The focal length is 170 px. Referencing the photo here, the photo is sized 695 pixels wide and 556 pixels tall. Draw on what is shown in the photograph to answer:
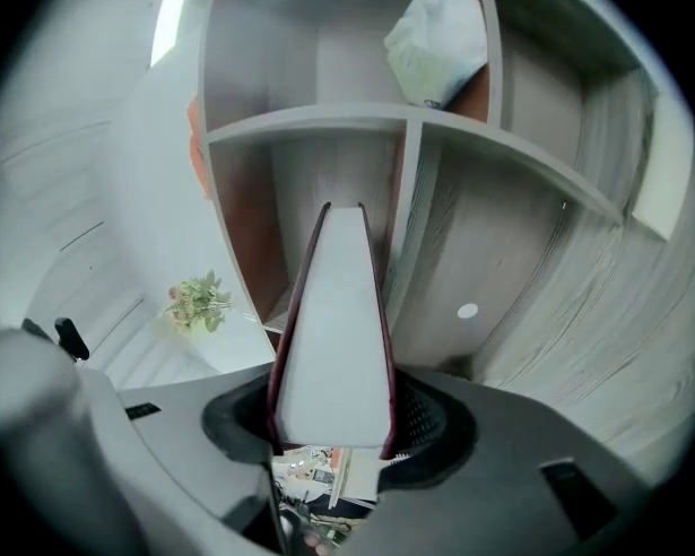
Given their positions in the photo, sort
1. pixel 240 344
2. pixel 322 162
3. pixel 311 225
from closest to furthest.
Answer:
1. pixel 322 162
2. pixel 311 225
3. pixel 240 344

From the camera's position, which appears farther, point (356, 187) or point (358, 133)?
point (356, 187)

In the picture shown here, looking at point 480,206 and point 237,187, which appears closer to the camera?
point 237,187

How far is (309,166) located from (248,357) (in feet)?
3.294

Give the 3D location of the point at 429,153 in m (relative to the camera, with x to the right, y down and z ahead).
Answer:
(0.122, -0.182, 0.205)

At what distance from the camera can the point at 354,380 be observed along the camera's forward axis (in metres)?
0.082

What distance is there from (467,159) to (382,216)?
0.531 ft

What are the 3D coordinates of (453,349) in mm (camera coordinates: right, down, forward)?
(316, 212, 440)

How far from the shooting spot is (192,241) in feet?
1.287

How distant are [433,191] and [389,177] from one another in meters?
0.072

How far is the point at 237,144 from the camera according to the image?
169 mm

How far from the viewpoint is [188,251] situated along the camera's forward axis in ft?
1.379

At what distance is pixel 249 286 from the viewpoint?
0.259 m

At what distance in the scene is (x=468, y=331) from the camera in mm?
389

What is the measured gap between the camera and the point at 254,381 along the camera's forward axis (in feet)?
0.238

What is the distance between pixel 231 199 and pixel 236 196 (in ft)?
0.041

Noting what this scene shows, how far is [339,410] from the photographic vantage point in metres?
0.072

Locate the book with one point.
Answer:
(333,330)
